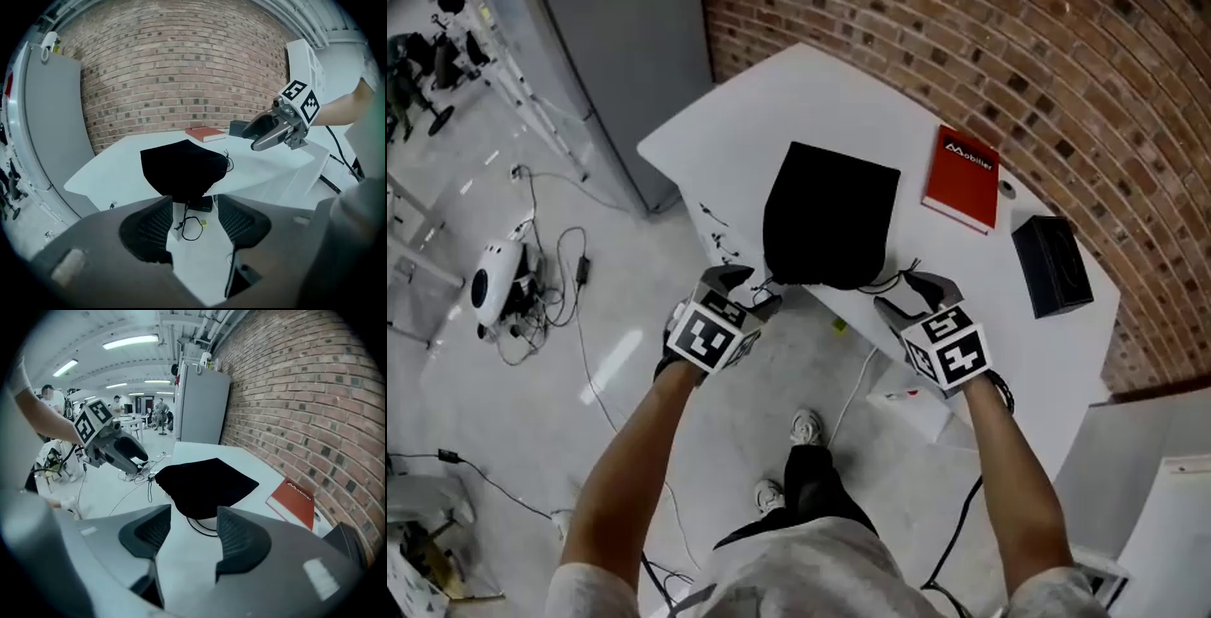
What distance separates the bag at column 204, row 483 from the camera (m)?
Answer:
0.279 meters
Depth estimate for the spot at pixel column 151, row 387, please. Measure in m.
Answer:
3.560 meters
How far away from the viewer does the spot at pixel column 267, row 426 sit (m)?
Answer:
0.504 meters
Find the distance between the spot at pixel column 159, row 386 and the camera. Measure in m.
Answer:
3.514 meters
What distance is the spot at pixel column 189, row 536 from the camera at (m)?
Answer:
0.145 meters
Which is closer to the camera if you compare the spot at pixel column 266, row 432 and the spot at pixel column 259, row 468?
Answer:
the spot at pixel column 259, row 468
